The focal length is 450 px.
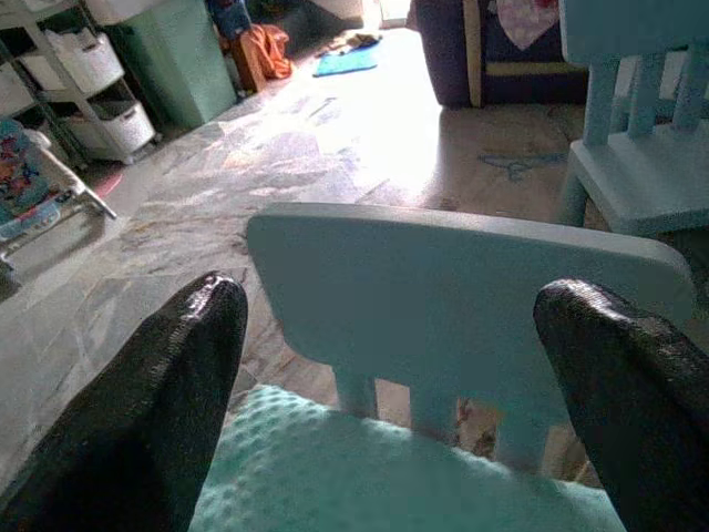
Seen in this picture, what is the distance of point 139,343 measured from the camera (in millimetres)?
74

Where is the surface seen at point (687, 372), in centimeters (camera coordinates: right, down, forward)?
(4.7, 1.5, 6.3)

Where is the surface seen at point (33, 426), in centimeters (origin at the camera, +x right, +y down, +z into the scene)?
(-82.7, 41.9, 116.2)

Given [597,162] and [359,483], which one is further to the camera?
[597,162]

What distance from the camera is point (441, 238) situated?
34.6 cm

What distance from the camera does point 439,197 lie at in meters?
1.474

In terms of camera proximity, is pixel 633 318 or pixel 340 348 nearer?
pixel 633 318

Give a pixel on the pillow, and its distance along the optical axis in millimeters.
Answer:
[399, 478], 415 millimeters

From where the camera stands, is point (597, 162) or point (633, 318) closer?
point (633, 318)

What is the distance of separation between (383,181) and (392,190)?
0.071 metres

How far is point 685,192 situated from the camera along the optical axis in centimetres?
84.5

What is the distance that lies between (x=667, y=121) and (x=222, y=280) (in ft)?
4.130

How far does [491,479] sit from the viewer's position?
40.5 centimetres

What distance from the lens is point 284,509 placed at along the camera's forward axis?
1.348 ft

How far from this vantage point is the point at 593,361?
0.082 meters

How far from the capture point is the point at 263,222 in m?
0.424

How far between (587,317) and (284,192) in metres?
1.674

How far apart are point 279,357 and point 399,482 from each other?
772 mm
